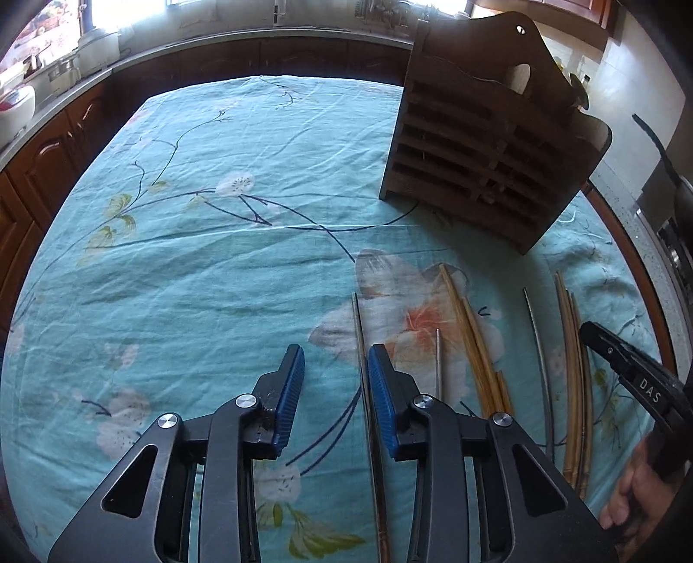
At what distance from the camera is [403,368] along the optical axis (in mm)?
129

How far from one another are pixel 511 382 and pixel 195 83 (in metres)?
1.324

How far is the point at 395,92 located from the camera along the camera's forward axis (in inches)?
13.80

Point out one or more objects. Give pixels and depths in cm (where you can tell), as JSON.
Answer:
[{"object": "pan handle", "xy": [658, 147]}, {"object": "slatted wooden utensil holder", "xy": [490, 165], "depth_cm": 14.3}]

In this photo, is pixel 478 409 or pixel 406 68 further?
pixel 406 68

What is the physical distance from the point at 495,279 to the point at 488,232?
1.91 inches

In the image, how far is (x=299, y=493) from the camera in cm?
9.1

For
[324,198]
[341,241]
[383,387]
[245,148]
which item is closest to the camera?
[383,387]

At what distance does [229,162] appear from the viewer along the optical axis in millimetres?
203

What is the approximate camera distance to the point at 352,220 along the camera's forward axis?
0.179 meters

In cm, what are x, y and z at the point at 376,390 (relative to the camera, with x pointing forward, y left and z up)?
(10.2, -1.7, -4.4)

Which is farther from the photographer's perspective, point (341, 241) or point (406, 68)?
point (406, 68)

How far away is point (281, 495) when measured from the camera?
90 millimetres

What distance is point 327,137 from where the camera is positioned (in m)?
0.239

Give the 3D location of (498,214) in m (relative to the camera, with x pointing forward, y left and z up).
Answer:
(0.171, -0.126, 0.053)

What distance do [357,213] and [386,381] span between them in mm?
124

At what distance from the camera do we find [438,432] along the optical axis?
6.5cm

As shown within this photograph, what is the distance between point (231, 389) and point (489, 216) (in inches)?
8.14
